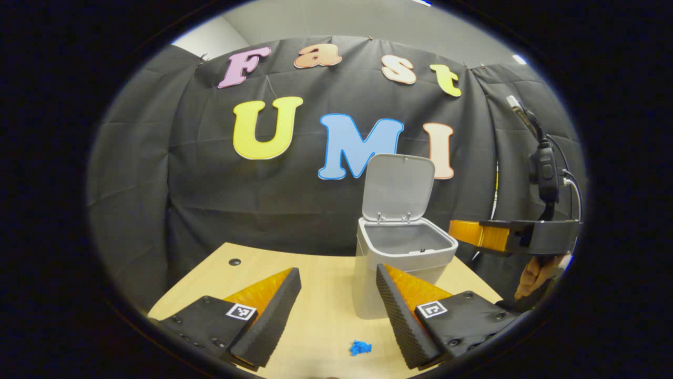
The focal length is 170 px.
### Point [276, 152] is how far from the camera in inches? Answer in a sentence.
The z-distance from the camera to point [276, 152] is 37.7 inches.

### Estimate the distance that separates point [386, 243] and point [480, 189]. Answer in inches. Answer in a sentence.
A straight line from point [386, 243] to point [480, 189] would be 39.8 inches long.

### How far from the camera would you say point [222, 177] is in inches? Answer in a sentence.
The distance from the camera to point [222, 177] is 37.6 inches.

